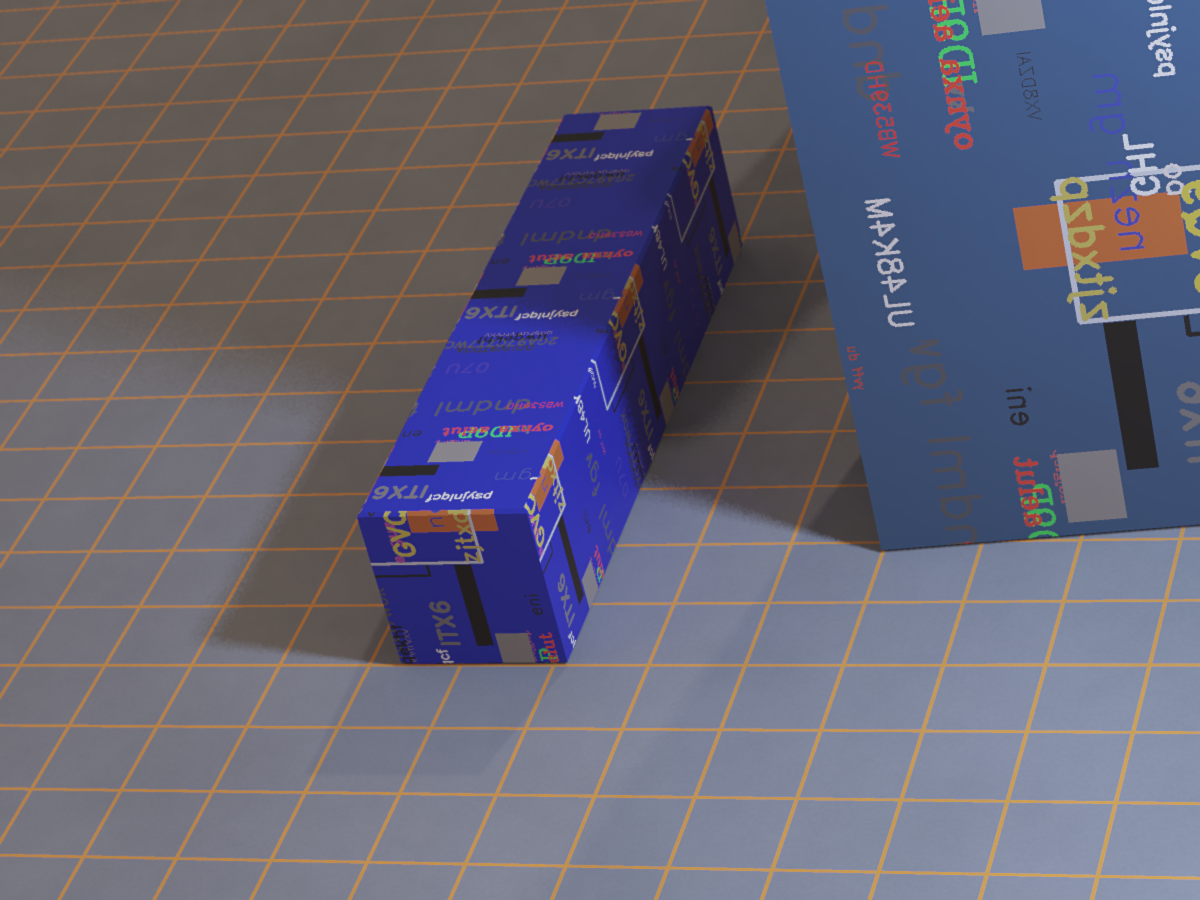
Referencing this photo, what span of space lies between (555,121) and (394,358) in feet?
0.384

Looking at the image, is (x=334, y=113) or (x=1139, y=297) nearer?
(x=1139, y=297)

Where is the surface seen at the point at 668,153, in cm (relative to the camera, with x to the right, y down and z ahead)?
(1.7, -7.2, 91.3)

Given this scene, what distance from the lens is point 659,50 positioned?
105.2 centimetres

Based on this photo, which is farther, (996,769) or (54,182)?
(54,182)

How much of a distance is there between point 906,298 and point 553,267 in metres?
0.118

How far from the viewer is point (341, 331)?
96.0 centimetres

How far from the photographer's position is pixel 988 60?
75.4 centimetres

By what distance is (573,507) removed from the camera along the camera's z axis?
825mm

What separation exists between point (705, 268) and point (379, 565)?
0.147m

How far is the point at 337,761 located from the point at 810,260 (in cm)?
20.6

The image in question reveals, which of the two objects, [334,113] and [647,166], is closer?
[647,166]

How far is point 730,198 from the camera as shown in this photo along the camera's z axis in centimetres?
94.3

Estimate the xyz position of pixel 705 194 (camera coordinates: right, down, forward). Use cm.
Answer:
(2.6, -6.3, 92.3)

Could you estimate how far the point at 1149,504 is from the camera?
810 mm

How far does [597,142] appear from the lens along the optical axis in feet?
3.038

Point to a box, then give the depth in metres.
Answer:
(553,392), 0.833 metres

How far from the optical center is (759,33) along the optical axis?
3.438 feet
